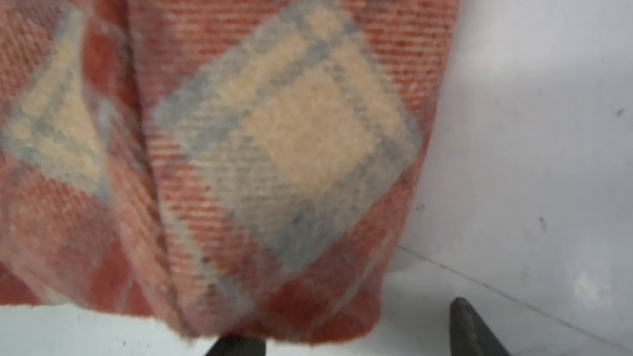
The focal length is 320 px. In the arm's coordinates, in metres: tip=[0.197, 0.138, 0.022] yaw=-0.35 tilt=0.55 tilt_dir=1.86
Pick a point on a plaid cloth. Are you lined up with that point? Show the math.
Plaid cloth: at (181, 14)
Going straight down, the gripper lands at: (370, 299)
Gap right in the picture ≈ -0.021 m
Gap up in the picture ≈ 0.073 m
Picture right, in the arm's axes = (cos(yaw), sin(yaw)) = (cos(-0.35), sin(-0.35)) = (0.939, -0.343)
Picture up, in the arm's axes = (-sin(yaw), cos(yaw)) = (0.343, 0.939)
Move = gap right · picture right + gap up · picture up = -0.021 · (0.939, -0.343) + 0.073 · (0.343, 0.939) = (0.005, 0.076) m
New position = tip + move = (0.197, 0.138) + (0.005, 0.076) = (0.202, 0.214) m
Distance to move = √(0.005² + 0.076²) = 0.076 m
Lined up (within 0.02 m)? 0.076 ≥ 0.02, so no
